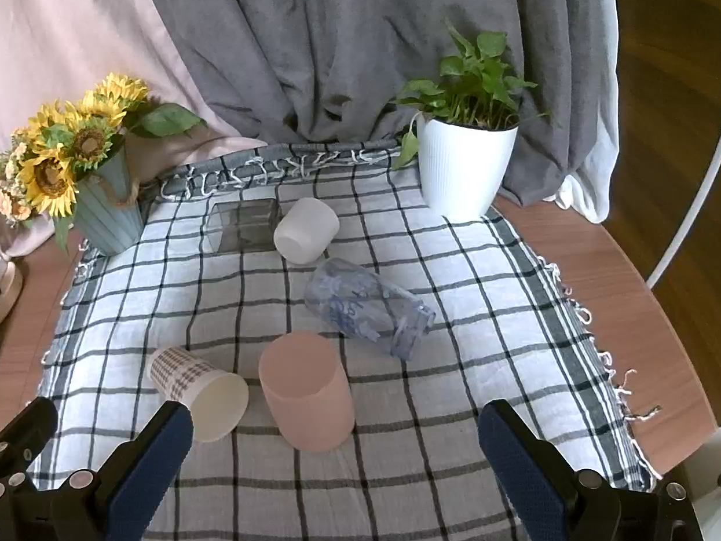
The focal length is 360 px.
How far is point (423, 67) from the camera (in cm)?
48.3
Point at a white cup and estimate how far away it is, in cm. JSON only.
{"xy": [305, 231], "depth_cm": 41.6}
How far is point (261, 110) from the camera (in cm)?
50.8
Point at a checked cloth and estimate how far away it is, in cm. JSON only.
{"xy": [408, 503], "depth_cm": 26.6}
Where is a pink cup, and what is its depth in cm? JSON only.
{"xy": [305, 386], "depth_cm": 23.3}
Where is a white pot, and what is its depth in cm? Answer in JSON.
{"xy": [463, 161], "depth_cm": 40.8}
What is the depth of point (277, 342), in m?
0.257
